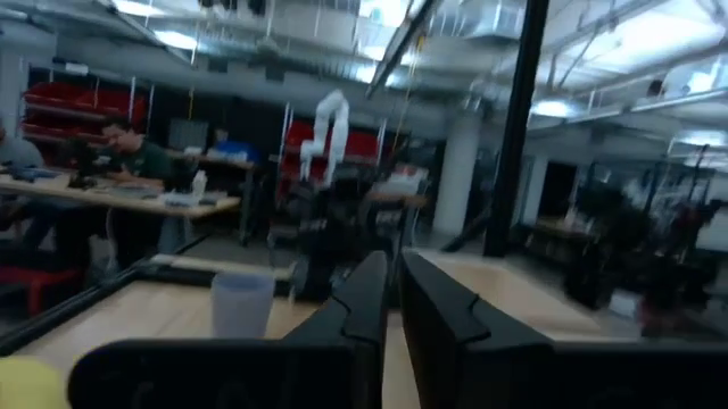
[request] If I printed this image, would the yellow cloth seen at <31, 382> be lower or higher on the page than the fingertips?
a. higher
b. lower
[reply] b. lower
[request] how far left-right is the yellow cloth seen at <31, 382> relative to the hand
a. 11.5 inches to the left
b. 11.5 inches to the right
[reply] a. 11.5 inches to the left
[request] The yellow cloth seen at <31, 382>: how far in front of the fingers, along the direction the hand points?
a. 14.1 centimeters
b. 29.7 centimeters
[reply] a. 14.1 centimeters
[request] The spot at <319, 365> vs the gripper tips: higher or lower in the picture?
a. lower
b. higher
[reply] a. lower
